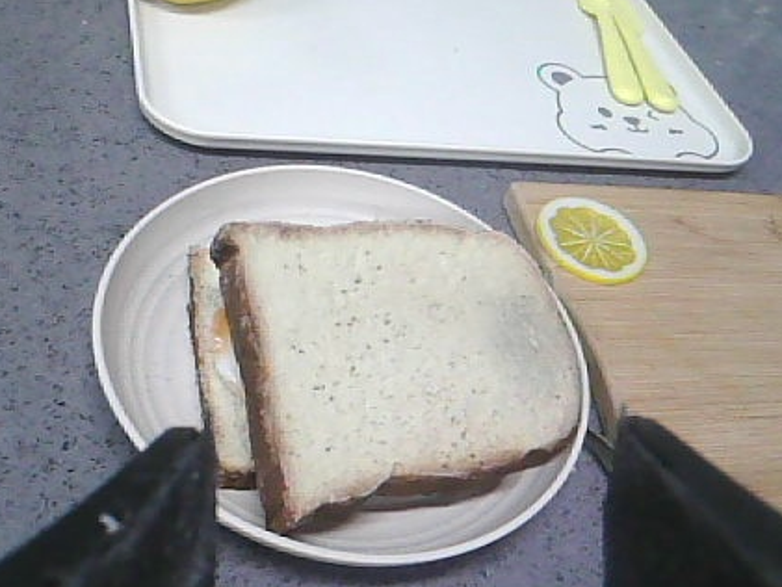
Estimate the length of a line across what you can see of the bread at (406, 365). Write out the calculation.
Real size ~ 10.1 cm
Endpoints: (378, 223), (429, 481)
Size in pixels = sqrt((429 - 378)**2 + (481 - 223)**2) = 263 px
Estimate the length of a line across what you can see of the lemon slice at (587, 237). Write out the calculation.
Real size ~ 5.8 cm
Endpoints: (539, 213), (643, 266)
Size in pixels = sqrt((643 - 539)**2 + (266 - 213)**2) = 117 px
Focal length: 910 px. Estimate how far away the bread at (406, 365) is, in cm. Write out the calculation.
Depth = focal length * real size / size in pixels = 910 * 10.1 / 263 = 34.9 cm
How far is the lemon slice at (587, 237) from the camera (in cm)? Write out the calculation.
Depth = focal length * real size / size in pixels = 910 * 5.8 / 117 = 45.1 cm
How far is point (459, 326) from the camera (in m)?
0.351
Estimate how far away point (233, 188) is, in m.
0.401
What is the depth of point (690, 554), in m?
0.090
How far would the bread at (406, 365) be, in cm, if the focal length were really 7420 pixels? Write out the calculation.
Depth = focal length * real size / size in pixels = 7420 * 10.1 / 263 = 285.0 cm
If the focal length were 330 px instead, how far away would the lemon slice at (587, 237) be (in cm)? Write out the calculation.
Depth = focal length * real size / size in pixels = 330 * 5.8 / 117 = 16.4 cm
